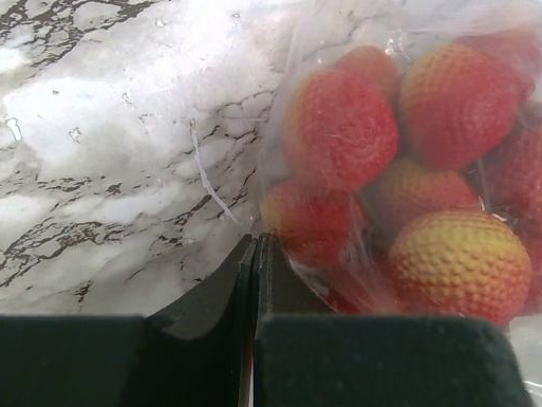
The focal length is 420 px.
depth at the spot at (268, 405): 3.0 cm
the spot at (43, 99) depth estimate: 13.1 cm
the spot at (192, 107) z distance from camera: 15.2 cm
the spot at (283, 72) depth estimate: 16.7 cm
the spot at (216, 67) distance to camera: 15.5 cm
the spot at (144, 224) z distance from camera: 14.8 cm
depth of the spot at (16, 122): 12.8 cm
